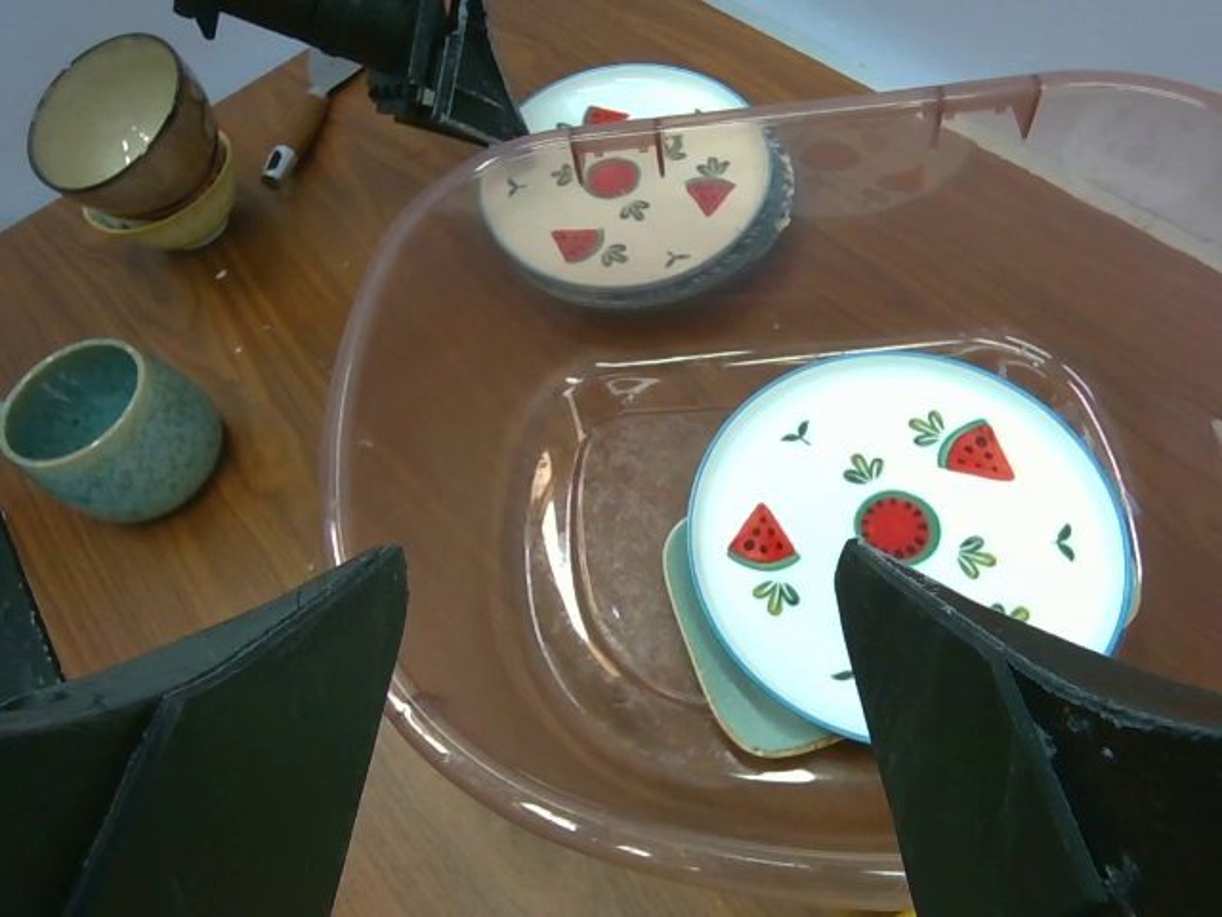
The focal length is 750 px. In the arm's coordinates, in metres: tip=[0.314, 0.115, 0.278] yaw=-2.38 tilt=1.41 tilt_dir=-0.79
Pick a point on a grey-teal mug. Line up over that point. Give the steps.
Grey-teal mug: at (117, 449)
Spot straight below the gripper: (700, 768)
Offset right in the image ≈ -0.322 m
Offset up in the image ≈ 0.167 m
Image right, in the arm's axes = (cos(yaw), sin(yaw)) = (cos(-2.38), sin(-2.38)) = (-0.724, -0.690)
Image up, in the arm's axes = (-sin(yaw), cos(yaw)) = (0.690, -0.724)
Move = offset right × image right + offset up × image up = -0.322 × (-0.724, -0.690) + 0.167 × (0.690, -0.724) = (0.348, 0.101) m
Goal = tip + move = (0.314, 0.115) + (0.348, 0.101) = (0.662, 0.216) m
Length of the move = √(0.348² + 0.101²) = 0.362 m
Lined up already (within 0.02 m)? 0.362 ≥ 0.02, so no
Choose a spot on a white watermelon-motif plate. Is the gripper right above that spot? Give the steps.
White watermelon-motif plate: at (913, 453)
Spot straight below the gripper: (700, 768)
Offset right in the image ≈ 0.122 m
Offset up in the image ≈ 0.146 m
Image right, in the arm's axes = (cos(yaw), sin(yaw)) = (cos(-2.38), sin(-2.38)) = (-0.724, -0.690)
Image up, in the arm's axes = (-sin(yaw), cos(yaw)) = (0.690, -0.724)
Move = offset right × image right + offset up × image up = 0.122 × (-0.724, -0.690) + 0.146 × (0.690, -0.724) = (0.012, -0.190) m
Goal = tip + move = (0.314, 0.115) + (0.012, -0.190) = (0.326, -0.075) m
Length of the move = √(0.012² + (-0.190)²) = 0.190 m
Lined up (within 0.02 m)? 0.190 ≥ 0.02, so no
